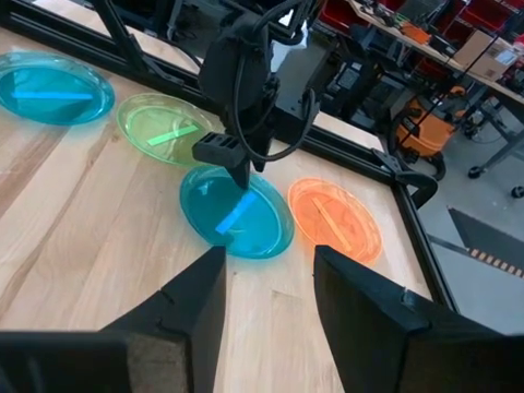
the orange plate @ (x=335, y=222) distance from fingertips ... 43.9 cm
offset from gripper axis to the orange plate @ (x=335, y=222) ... right 13.9 cm; down 16.1 cm
